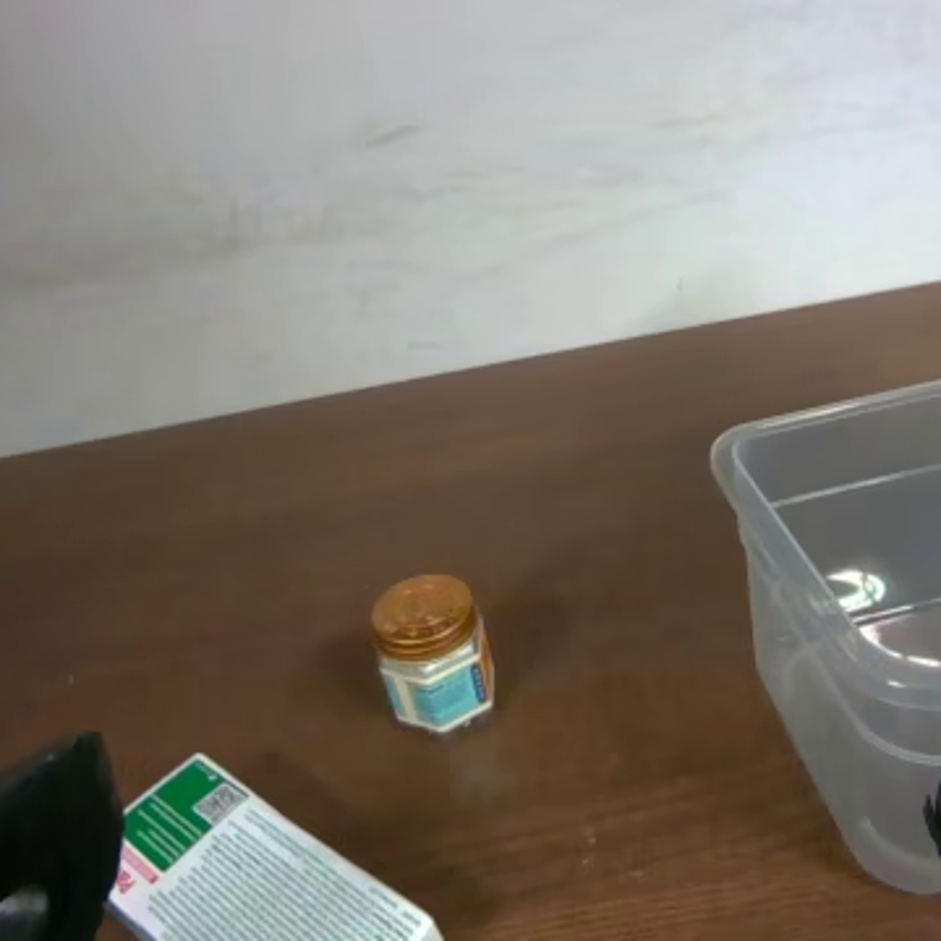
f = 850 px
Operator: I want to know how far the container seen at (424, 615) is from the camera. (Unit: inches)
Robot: around 12.4 in
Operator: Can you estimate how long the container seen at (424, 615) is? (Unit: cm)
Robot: around 6.0 cm
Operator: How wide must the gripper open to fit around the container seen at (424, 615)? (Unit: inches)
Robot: around 1.6 in
